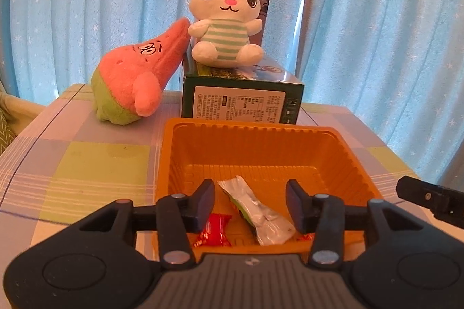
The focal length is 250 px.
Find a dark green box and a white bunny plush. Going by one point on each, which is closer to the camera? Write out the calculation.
Dark green box: pixel (262, 92), depth ≈ 41.8 cm
White bunny plush: pixel (225, 5), depth ≈ 37.2 cm
Depths: 37.2 < 41.8
Answer: white bunny plush
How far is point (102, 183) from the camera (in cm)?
31.0
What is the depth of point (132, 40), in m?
0.700
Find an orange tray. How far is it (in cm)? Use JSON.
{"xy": [270, 155], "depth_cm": 40.1}
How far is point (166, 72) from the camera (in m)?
0.470
